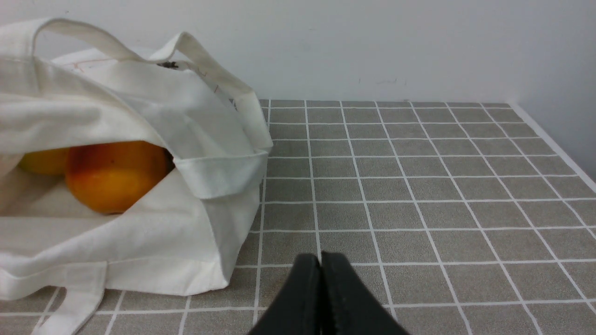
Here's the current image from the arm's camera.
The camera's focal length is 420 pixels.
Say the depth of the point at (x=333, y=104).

0.605 m

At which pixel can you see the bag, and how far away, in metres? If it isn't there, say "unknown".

(x=186, y=121), 0.259 m

